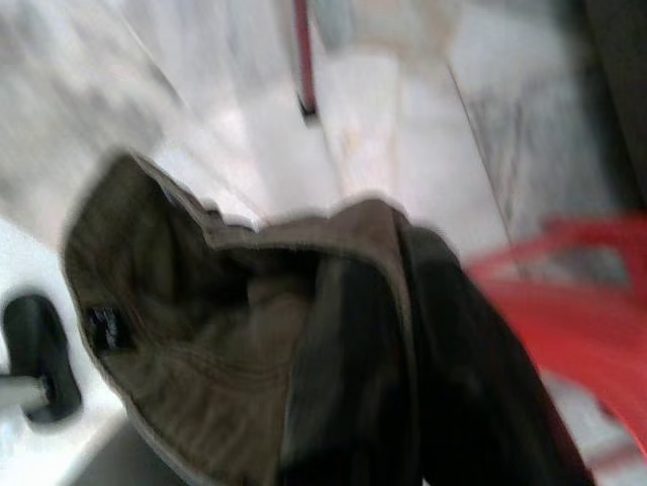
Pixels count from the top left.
> how far away is point [394, 35] from point [195, 178]
[cm] Digits only.
39.9
> how far away is point [84, 61] from point [243, 152]
[cm] Digits only.
27.0
> how far away is point [102, 101] from point [64, 440]
[cm] Digits only.
49.9
> depth of point [64, 440]
[cm] Digits only.
59.0
